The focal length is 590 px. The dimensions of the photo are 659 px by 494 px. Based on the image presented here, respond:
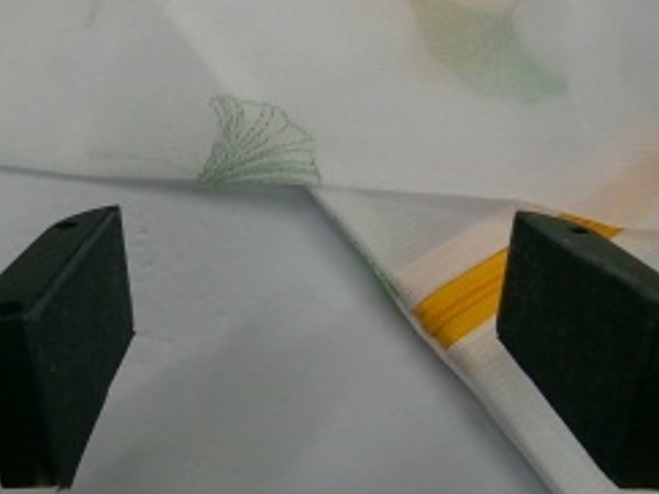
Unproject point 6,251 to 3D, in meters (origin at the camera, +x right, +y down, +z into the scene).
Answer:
(-0.080, 0.001, 0.139)

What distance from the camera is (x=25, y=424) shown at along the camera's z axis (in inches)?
2.74

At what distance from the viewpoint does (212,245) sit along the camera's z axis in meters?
0.146

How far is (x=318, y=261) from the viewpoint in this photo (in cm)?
14.7

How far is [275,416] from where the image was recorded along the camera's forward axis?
12.8 cm

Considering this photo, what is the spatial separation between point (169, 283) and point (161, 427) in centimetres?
3.4

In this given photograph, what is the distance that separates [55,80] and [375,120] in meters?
0.093

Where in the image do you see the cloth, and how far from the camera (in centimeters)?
[462,61], 18.2 centimeters

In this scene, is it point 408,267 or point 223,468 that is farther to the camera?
point 408,267

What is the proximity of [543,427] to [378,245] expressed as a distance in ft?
0.182

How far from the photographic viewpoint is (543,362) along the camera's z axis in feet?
0.323

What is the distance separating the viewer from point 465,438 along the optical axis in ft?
0.430

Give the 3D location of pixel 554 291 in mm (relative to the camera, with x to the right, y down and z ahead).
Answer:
(35, 7, 95)

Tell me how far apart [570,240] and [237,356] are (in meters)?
0.075

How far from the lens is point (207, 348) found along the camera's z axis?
0.133m

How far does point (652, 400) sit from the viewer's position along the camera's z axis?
0.254ft

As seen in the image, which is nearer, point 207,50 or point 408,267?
point 408,267

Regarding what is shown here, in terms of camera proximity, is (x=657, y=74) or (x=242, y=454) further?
(x=657, y=74)
